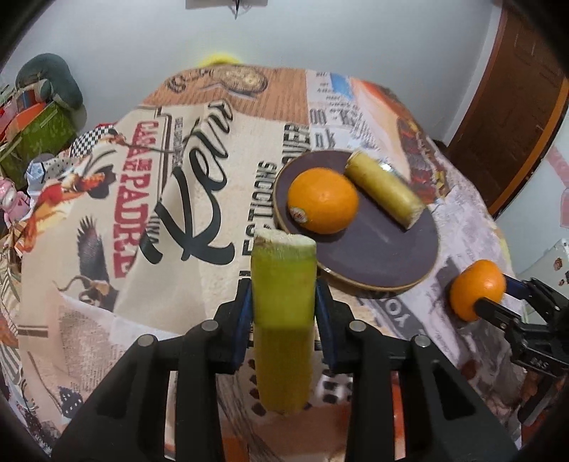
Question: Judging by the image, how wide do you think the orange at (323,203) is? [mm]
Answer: 62 mm

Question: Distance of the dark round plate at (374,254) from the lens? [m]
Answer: 0.198 m

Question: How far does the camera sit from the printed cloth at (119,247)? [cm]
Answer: 16.1 cm

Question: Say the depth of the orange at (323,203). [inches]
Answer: 6.8 in

